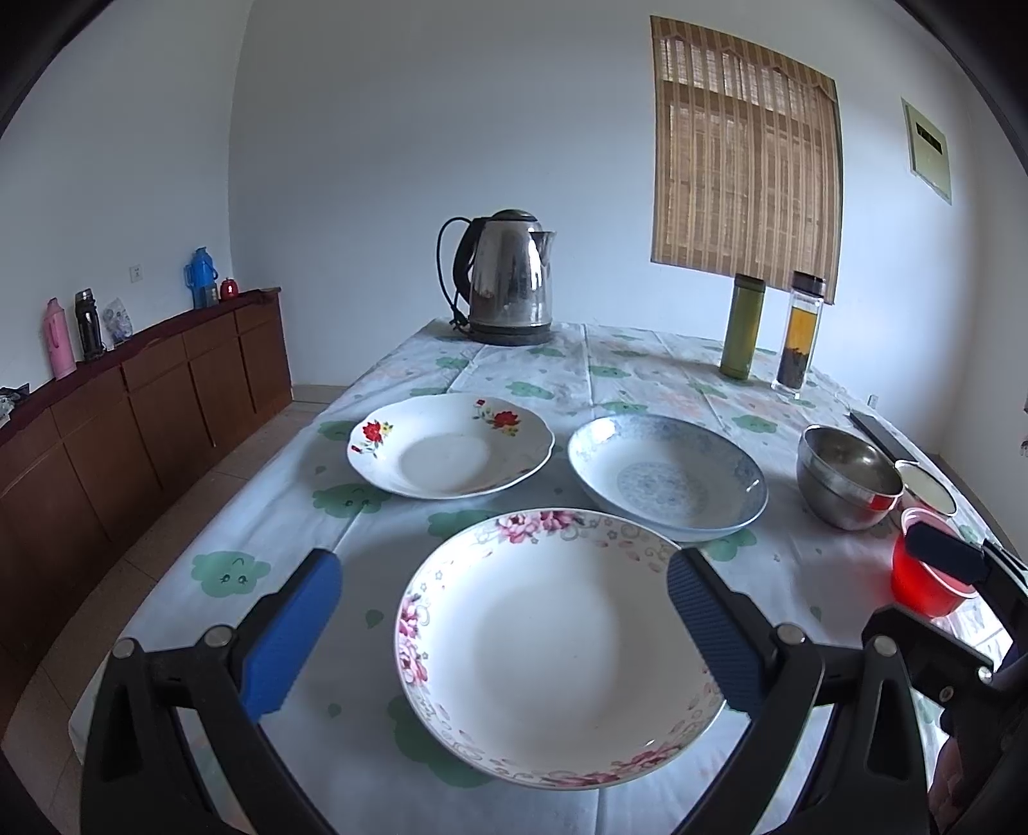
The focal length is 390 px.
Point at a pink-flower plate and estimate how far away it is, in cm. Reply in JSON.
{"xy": [553, 662], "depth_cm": 18.2}
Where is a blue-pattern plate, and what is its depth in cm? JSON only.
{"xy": [669, 476], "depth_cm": 33.3}
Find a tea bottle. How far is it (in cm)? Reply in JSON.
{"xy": [800, 341], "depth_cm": 51.3}
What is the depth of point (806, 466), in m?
0.27
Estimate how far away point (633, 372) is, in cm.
57.9
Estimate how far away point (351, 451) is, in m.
0.31
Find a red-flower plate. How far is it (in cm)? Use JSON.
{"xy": [450, 447], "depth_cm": 37.1}
